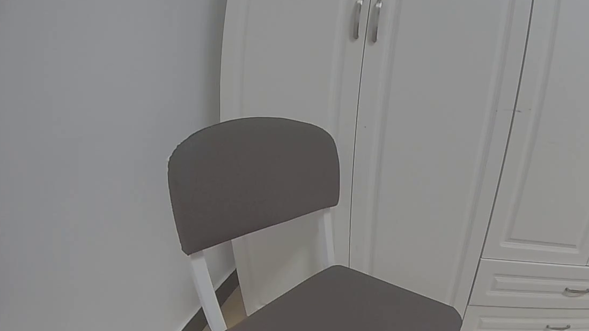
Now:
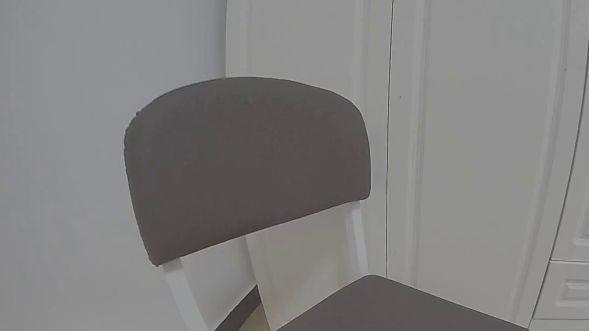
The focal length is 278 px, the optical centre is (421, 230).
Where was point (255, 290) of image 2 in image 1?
[234, 274]
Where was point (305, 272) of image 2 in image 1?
[281, 262]
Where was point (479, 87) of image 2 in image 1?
[427, 122]
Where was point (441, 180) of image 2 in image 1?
[395, 193]
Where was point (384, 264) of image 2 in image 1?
[347, 257]
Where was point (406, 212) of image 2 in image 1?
[367, 216]
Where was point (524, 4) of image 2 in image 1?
[468, 57]
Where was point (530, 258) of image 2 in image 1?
[464, 256]
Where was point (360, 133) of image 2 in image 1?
[333, 156]
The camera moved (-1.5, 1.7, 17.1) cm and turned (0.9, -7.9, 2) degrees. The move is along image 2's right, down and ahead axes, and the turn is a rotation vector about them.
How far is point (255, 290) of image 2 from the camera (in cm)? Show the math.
In image 1: (234, 274)
Lens distortion: too large to triangulate
Estimated depth: about 101.1 cm
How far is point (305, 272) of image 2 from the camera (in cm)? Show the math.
In image 1: (281, 262)
Lens distortion: too large to triangulate
Estimated depth: about 70.5 cm
